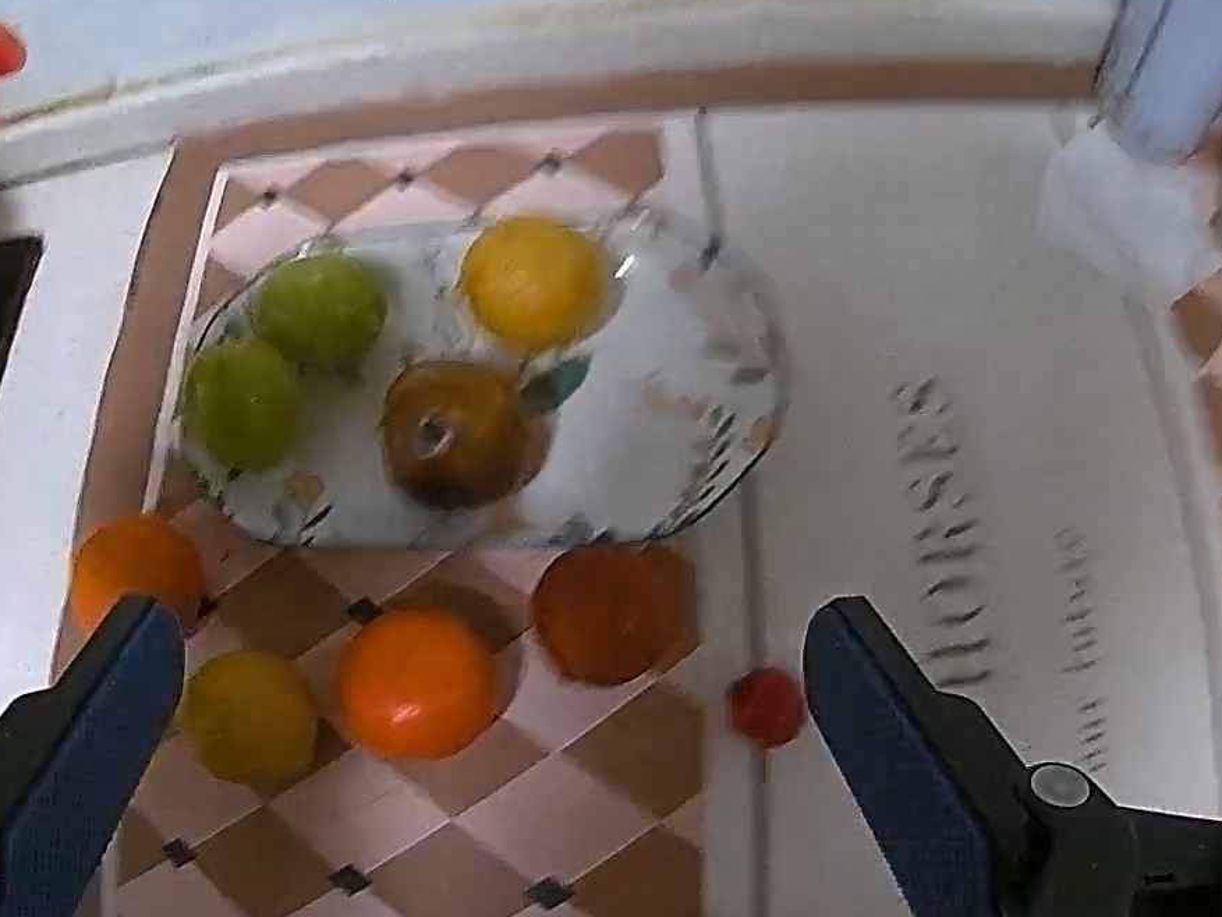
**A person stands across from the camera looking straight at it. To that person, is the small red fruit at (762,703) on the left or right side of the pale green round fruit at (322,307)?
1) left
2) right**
1

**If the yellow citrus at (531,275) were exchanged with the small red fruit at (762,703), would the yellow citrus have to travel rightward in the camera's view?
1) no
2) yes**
2

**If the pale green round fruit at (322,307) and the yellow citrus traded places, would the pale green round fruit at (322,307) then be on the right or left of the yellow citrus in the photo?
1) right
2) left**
1

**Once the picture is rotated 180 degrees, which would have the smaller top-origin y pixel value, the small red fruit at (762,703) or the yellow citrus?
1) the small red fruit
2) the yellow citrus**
1

